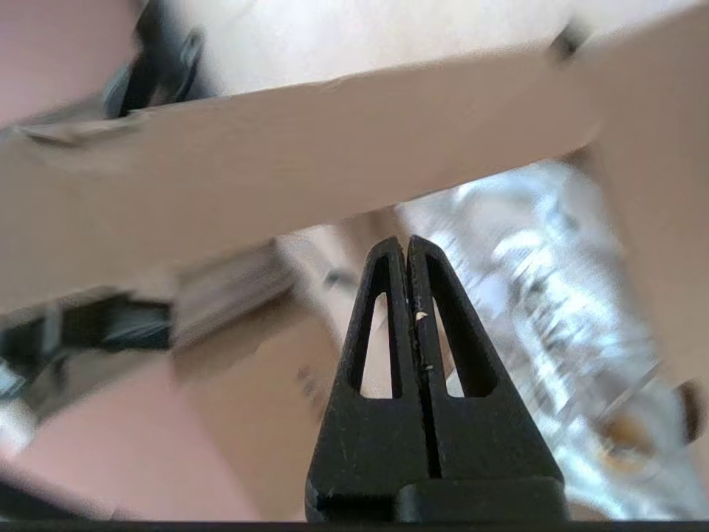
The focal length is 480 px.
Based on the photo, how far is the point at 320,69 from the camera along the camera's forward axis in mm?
567

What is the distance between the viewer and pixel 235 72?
0.860m

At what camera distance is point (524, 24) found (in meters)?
0.287

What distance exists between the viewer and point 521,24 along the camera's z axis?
0.290m

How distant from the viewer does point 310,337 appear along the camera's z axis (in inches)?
47.54
